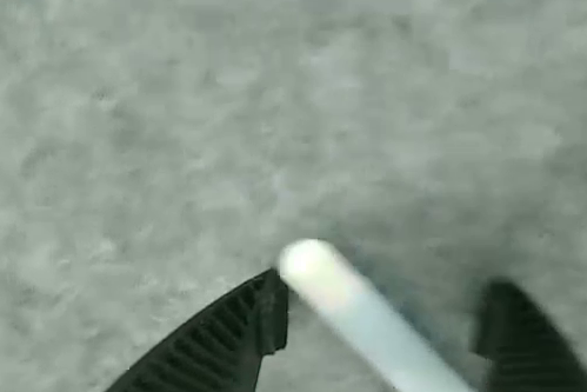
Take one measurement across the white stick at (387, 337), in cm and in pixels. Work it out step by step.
Actual span ≈ 1.3 cm
Edges: (366, 359), (406, 320)
Apparent span = √((406 - 366)² + (359 - 320)²) = 56 px
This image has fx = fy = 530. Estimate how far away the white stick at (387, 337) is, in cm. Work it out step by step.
Depth = focal length × actual span / apparent span = 530 × 1.3 / 56 = 12.3 cm
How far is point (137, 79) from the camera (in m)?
0.100
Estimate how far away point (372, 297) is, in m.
0.114
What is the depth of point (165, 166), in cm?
10.8
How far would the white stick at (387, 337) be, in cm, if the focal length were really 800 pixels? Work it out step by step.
Depth = focal length × actual span / apparent span = 800 × 1.3 / 56 = 18.6 cm
